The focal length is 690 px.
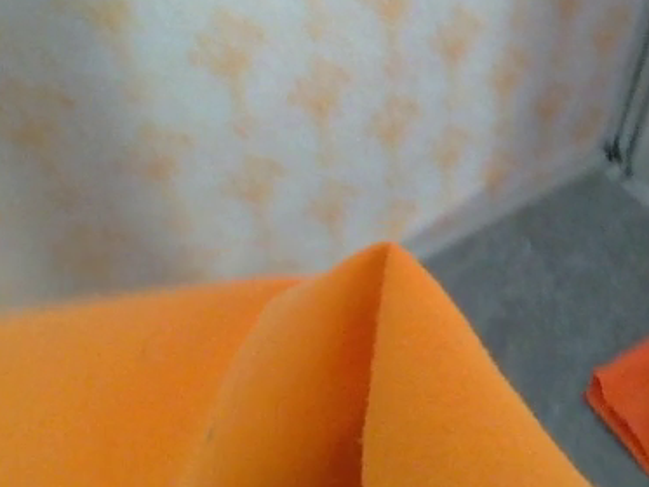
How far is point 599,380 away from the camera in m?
0.58

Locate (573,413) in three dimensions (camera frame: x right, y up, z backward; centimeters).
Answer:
(22.2, -15.2, -58.7)

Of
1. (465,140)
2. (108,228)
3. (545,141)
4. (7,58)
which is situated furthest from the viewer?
(545,141)

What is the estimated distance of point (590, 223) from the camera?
0.75 meters

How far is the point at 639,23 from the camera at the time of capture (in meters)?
0.74

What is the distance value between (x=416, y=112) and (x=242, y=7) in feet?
0.70

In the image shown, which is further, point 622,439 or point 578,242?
point 578,242

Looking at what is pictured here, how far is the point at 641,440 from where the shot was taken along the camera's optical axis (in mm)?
546

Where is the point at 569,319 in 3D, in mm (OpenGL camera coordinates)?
(244, -75, -658)

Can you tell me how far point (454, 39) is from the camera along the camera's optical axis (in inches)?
24.13

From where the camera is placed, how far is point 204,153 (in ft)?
1.79

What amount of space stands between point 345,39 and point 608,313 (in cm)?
37.0

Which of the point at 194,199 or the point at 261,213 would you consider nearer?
the point at 194,199

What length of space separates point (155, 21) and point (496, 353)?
408 millimetres

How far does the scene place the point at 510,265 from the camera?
28.11 inches

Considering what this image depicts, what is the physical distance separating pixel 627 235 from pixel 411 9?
0.36m

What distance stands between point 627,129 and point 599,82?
9.4 cm

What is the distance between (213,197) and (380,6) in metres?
0.20

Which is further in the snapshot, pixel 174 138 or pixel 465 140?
pixel 465 140

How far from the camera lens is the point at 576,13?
0.68 m

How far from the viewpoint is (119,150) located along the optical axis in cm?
50.5

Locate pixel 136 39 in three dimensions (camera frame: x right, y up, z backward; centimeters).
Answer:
(-12.1, 13.2, -46.3)

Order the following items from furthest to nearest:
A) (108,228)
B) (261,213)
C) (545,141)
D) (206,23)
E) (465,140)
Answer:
(545,141), (465,140), (261,213), (108,228), (206,23)
